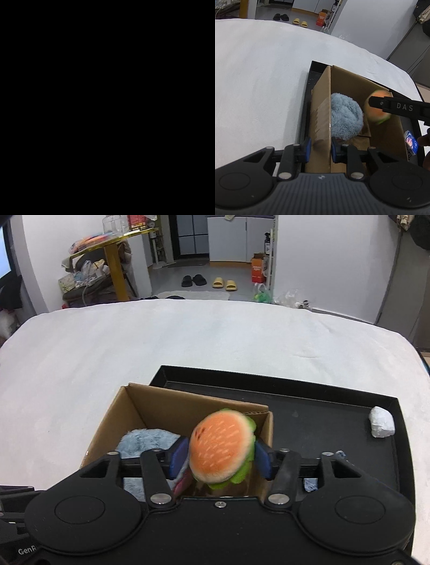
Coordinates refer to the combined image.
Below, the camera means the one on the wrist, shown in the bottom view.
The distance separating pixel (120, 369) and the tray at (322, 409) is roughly thirty-eight centimetres.
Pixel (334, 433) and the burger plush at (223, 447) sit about twenty-one centimetres from each other.
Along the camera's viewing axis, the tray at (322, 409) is twenty-eight centimetres out.
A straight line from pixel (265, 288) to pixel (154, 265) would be two hundred ten centimetres long.
